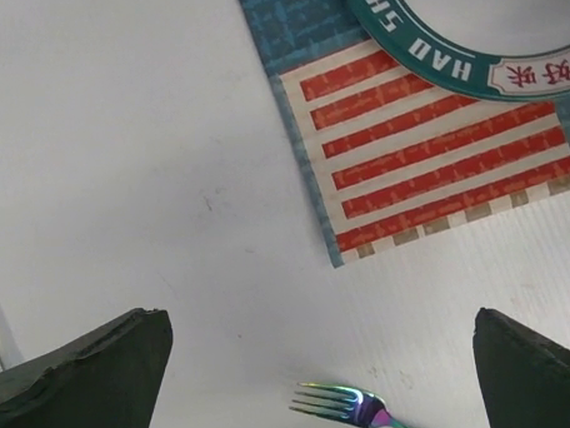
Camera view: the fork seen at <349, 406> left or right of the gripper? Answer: Right.
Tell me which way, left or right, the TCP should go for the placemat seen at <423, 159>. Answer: Right.
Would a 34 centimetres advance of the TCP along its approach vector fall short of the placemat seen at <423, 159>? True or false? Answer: False.
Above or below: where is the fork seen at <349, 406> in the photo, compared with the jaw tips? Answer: Below.
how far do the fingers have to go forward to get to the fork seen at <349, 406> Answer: About 5.9 centimetres.
